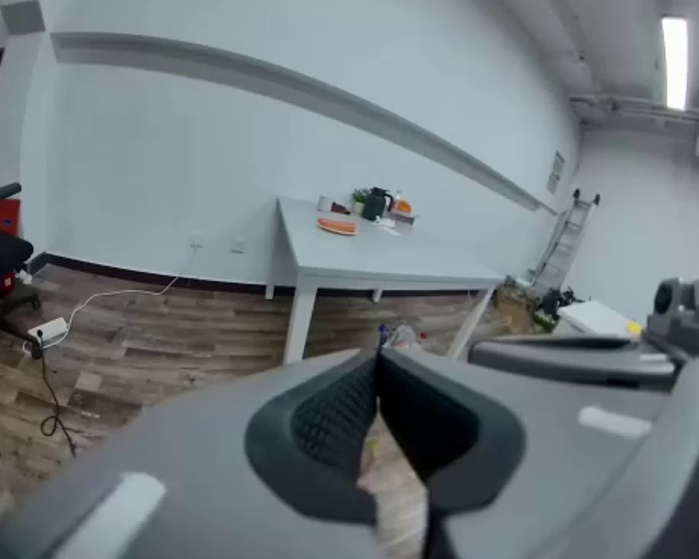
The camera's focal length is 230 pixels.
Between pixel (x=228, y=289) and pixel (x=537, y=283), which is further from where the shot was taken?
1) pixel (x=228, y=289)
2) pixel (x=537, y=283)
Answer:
2) pixel (x=537, y=283)
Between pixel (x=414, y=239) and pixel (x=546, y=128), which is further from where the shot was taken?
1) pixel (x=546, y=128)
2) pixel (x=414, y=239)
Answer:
1) pixel (x=546, y=128)
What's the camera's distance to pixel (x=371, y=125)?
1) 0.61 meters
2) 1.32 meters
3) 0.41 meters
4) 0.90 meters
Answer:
2) 1.32 meters
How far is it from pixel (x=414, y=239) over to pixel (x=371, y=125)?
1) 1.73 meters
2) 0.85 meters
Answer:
2) 0.85 meters
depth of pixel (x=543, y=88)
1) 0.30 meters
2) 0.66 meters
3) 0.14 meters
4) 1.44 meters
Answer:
4) 1.44 meters
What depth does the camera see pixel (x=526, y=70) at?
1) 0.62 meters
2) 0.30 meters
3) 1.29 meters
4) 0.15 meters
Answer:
3) 1.29 meters
